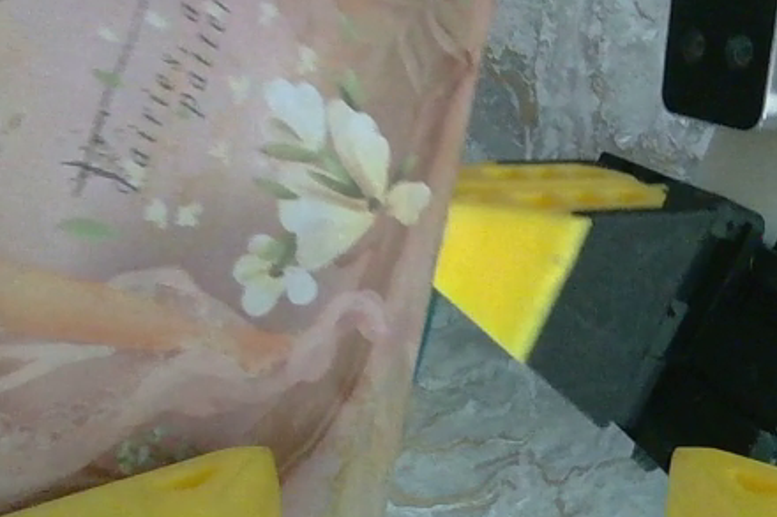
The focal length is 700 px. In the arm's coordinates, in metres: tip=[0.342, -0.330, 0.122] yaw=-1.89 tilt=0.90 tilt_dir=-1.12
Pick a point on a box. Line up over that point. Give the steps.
Box: at (150, 119)
Going straight down, the gripper lands at: (366, 459)
Gap right in the image ≈ -0.039 m
Gap up in the image ≈ 0.047 m
Image right, in the arm's axes = (cos(yaw), sin(yaw)) = (cos(-1.89), sin(-1.89)) = (-0.314, -0.949)
Image up, in the arm's axes = (-sin(yaw), cos(yaw)) = (0.949, -0.314)
Move = gap right × image right + gap up × image up = -0.039 × (-0.314, -0.949) + 0.047 × (0.949, -0.314) = (0.057, 0.022) m
New position = tip + move = (0.342, -0.330) + (0.057, 0.022) = (0.399, -0.308) m
Length of the move = √(0.057² + 0.022²) = 0.061 m
Lined up already (within 0.02 m)? 0.061 ≥ 0.02, so no
